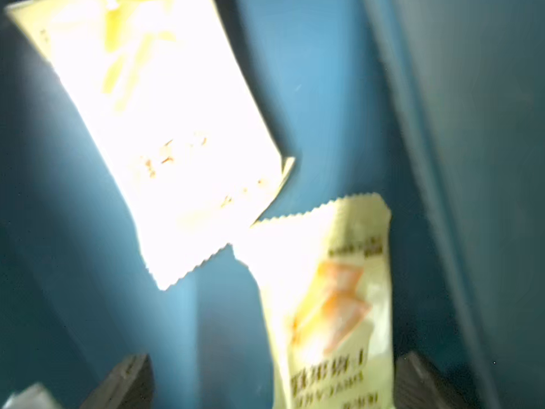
> Estimate the distance between the camera and the teal plastic drawer seen at (303, 17).
11.6 centimetres.
> Guess how far the spot at (371, 134) is from the lens.
13.4 centimetres.
> What is the distance between the camera and the spot at (261, 96)?
12.1 centimetres.
> How far is the spot at (274, 276) from me, looking through this camera?
13.7 centimetres.
> At what distance from the camera does the spot at (373, 79) appear?
12.8 centimetres.
> Estimate the extra distance from the camera to the spot at (373, 341) compared with the spot at (96, 300).
2.4 centimetres.
